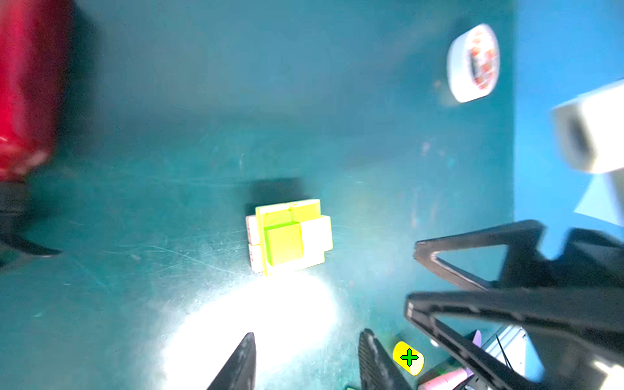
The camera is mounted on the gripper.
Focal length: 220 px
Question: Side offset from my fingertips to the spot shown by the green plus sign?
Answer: Right 14.7 centimetres

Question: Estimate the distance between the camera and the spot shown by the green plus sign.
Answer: 31.4 centimetres

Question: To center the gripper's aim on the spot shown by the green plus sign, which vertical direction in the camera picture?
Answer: Down

